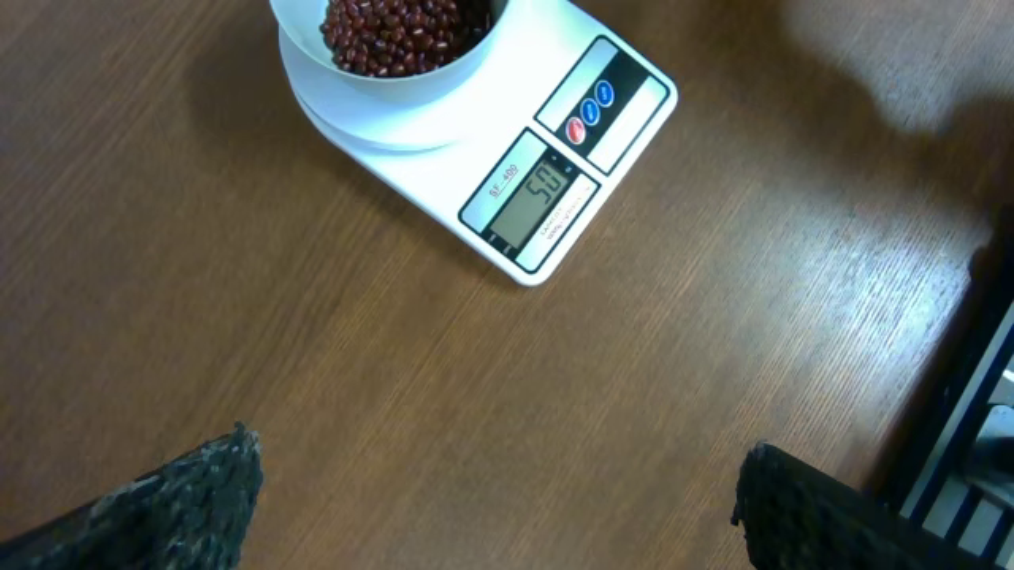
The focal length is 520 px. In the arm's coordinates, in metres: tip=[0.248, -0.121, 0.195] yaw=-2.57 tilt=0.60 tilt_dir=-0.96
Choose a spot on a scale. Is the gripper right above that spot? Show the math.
Scale: pixel (509, 157)
Where the gripper would land: (516, 396)
Gap right in the image ≈ -0.004 m
Gap up in the image ≈ 0.136 m
Image right, in the arm's axes = (cos(yaw), sin(yaw)) = (cos(-2.57), sin(-2.57)) = (-0.841, -0.541)
Image up, in the arm's axes = (-sin(yaw), cos(yaw)) = (0.541, -0.841)
Move = gap right · image right + gap up · image up = -0.004 · (-0.841, -0.541) + 0.136 · (0.541, -0.841) = (0.077, -0.112) m
New position = tip + move = (0.248, -0.121) + (0.077, -0.112) = (0.325, -0.233) m
Distance to move = √(0.077² + (-0.112)²) = 0.136 m
Lined up (within 0.02 m)? 0.136 ≥ 0.02, so no
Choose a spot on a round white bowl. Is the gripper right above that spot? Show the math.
Round white bowl: pixel (400, 94)
Where the gripper would land: (516, 396)
Gap right in the image ≈ -0.058 m
Gap up in the image ≈ 0.152 m
Image right, in the arm's axes = (cos(yaw), sin(yaw)) = (cos(-2.57), sin(-2.57)) = (-0.841, -0.541)
Image up, in the arm's axes = (-sin(yaw), cos(yaw)) = (0.541, -0.841)
Move = gap right · image right + gap up · image up = -0.058 · (-0.841, -0.541) + 0.152 · (0.541, -0.841) = (0.131, -0.096) m
New position = tip + move = (0.248, -0.121) + (0.131, -0.096) = (0.379, -0.217) m
Distance to move = √(0.131² + (-0.096)²) = 0.162 m
Lined up (within 0.02 m)? 0.162 ≥ 0.02, so no
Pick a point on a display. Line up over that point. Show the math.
Display: pixel (544, 187)
Where the gripper would land: (516, 396)
Gap right in the image ≈ 0.016 m
Gap up in the image ≈ 0.119 m
Image right, in the arm's axes = (cos(yaw), sin(yaw)) = (cos(-2.57), sin(-2.57)) = (-0.841, -0.541)
Image up, in the arm's axes = (-sin(yaw), cos(yaw)) = (0.541, -0.841)
Move = gap right · image right + gap up · image up = 0.016 · (-0.841, -0.541) + 0.119 · (0.541, -0.841) = (0.051, -0.109) m
New position = tip + move = (0.248, -0.121) + (0.051, -0.109) = (0.299, -0.230) m
Distance to move = √(0.051² + (-0.109)²) = 0.120 m
Already lined up (within 0.02 m)? 0.120 ≥ 0.02, so no
